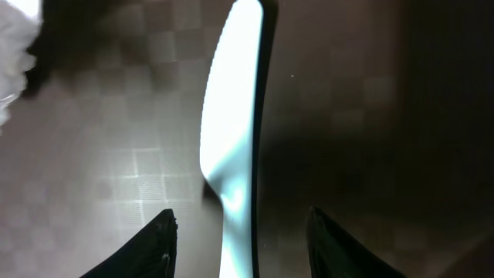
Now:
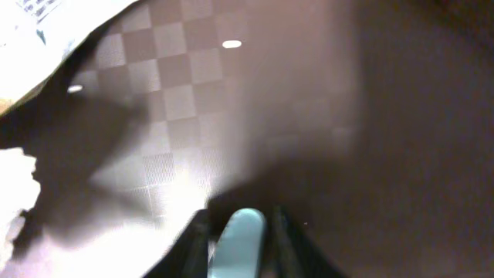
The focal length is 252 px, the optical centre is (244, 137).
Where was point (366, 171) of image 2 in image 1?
[356, 27]
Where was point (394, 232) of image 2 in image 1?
[377, 90]
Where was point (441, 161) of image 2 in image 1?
[435, 20]
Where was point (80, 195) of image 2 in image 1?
[84, 41]
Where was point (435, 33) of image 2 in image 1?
out of view
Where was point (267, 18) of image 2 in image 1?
out of view
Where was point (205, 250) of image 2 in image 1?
on the gripper
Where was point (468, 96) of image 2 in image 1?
out of view
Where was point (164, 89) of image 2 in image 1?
out of view
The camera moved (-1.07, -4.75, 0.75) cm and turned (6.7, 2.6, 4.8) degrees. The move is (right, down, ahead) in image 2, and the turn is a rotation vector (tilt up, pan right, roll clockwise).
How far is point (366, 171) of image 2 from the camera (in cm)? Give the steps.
In image 1: (356, 27)
Lens distortion: small
Without the rotation = (356, 27) rotated by (-6.7, -2.6, -4.8) degrees = (330, 54)
Disparity in y = 54 − 171 = -117 px
Pixels from centre = 54 − 137 = -83 px
Depth = (focal length × move down − pixels from centre × move ahead) ÷ disparity = (252 × (-4.75) − (-83) × 0.75) ÷ (-117) = (-1197 − (-62.25)) ÷ (-117) = -1134.75 ÷ (-117) = 9.7 cm
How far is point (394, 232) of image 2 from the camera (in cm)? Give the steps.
In image 1: (377, 90)
Lens distortion: small
Without the rotation = (377, 90) rotated by (-6.7, -2.6, -4.8) degrees = (358, 111)
Disparity in y = 111 − 232 = -121 px
Pixels from centre = 111 − 137 = -26 px
Depth = (focal length × move down − pixels from centre × move ahead) ÷ disparity = (252 × (-4.75) − (-26) × 0.75) ÷ (-121) = (-1197 − (-19.5)) ÷ (-121) = -1177.5 ÷ (-121) = 9.7 cm
